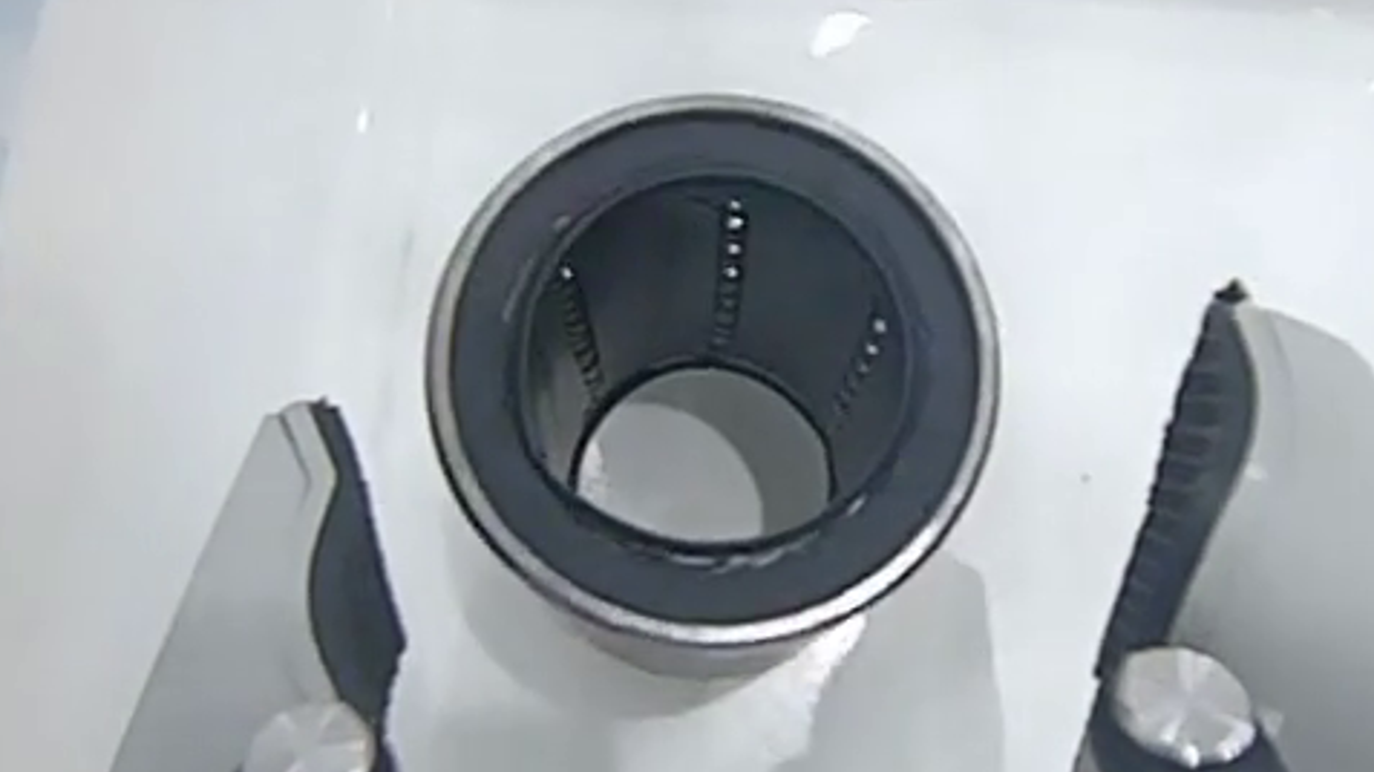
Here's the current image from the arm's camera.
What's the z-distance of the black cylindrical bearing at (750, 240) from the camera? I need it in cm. Approximately 14.0 centimetres.
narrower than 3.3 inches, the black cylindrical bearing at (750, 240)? yes
